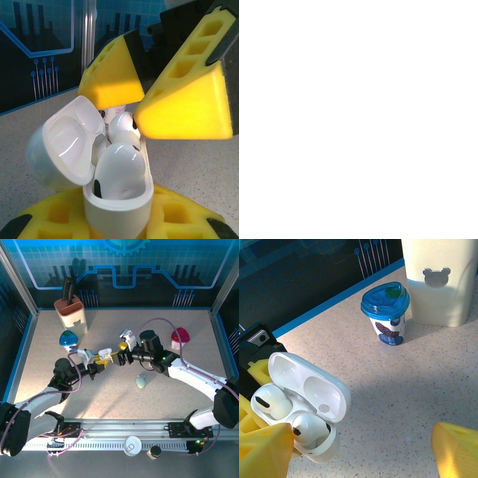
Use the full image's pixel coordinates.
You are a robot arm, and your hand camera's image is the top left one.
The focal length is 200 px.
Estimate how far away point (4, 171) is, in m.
0.38
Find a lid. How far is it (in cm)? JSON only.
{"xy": [62, 148], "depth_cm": 5.9}
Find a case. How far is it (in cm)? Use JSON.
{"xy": [116, 211], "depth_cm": 5.0}
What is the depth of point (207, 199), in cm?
36.5
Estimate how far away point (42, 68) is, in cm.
70.3
